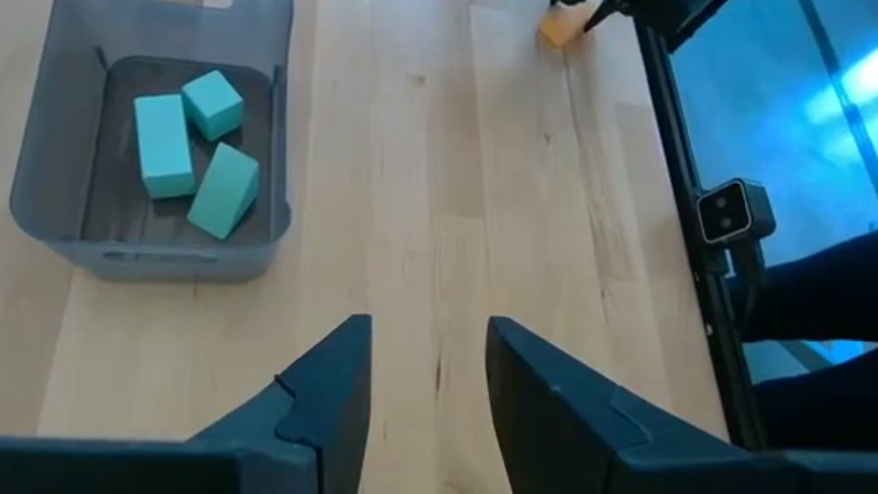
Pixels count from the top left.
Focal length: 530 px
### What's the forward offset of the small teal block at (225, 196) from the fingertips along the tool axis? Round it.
Still 25 cm.

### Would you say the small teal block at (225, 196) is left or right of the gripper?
Left, I think.

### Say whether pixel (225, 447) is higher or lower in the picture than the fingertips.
Pixel (225, 447) is lower in the picture.

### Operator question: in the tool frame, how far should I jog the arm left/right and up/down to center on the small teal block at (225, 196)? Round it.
It's 12 cm to the left and 3 cm down.

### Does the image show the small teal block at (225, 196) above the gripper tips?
Yes.

